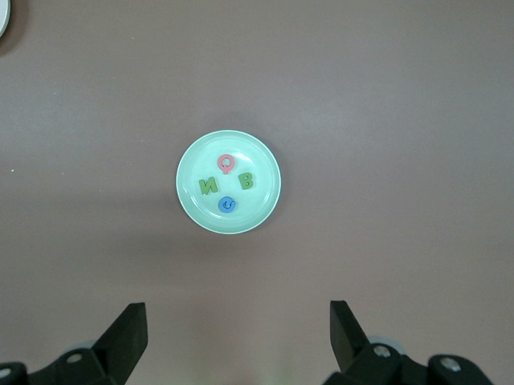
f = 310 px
### Planning a pinch grasp on the green plate @ [227, 172]: how wide is it, in inches? Roughly is fine. Return JSON.
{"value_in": 8}

